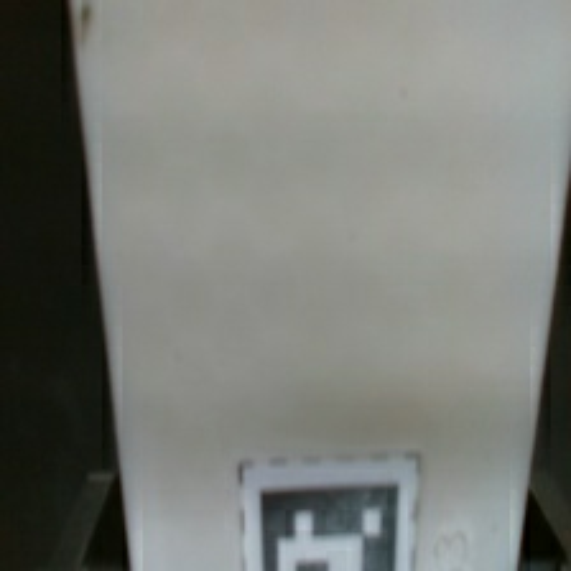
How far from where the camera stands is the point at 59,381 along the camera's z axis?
0.775ft

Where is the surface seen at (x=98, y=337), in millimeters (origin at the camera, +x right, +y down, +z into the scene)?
(-111, 18, 233)

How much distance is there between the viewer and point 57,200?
221 mm

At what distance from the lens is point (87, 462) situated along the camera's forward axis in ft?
0.80

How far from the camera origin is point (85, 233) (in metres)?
0.23

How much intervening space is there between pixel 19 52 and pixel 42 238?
5.6cm

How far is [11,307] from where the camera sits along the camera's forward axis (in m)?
0.23

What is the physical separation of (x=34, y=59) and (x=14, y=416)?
11.7 centimetres

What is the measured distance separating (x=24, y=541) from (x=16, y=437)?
0.133ft

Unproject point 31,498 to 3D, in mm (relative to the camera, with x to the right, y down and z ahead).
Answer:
(-157, 75, 246)

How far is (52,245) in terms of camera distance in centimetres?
22.5

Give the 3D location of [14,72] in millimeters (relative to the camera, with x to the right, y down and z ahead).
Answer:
(-144, -61, 211)

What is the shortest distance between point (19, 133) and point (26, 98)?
0.01 metres

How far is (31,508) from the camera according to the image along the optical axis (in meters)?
0.25

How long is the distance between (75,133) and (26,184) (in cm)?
3.2

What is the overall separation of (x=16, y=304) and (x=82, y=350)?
0.126 ft

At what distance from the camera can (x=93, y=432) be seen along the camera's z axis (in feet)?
0.79

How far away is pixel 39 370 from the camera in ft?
0.77
